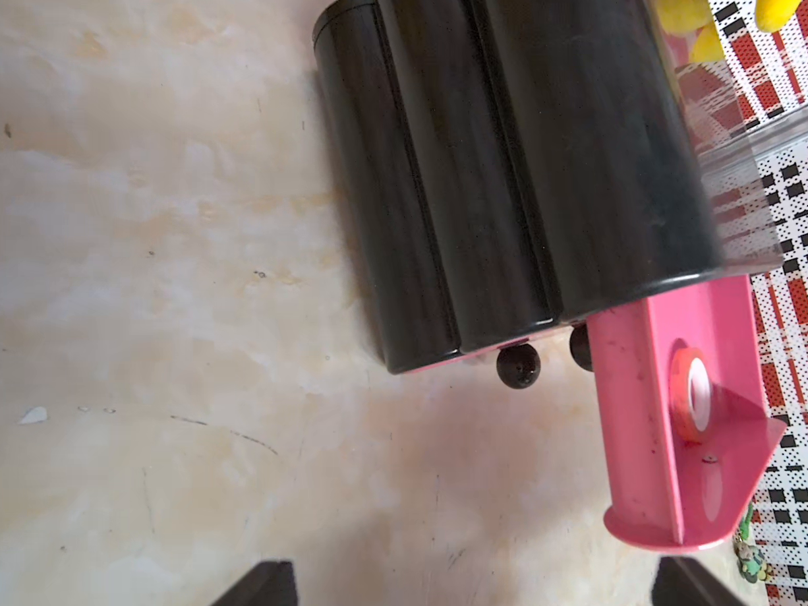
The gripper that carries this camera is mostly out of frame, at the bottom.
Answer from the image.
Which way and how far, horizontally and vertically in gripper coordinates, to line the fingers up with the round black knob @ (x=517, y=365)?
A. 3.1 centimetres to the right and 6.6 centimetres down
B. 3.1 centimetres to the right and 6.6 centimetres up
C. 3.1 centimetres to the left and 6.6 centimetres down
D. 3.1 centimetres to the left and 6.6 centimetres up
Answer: A
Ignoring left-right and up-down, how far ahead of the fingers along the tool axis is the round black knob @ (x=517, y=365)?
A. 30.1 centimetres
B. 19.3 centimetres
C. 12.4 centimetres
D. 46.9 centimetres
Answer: B
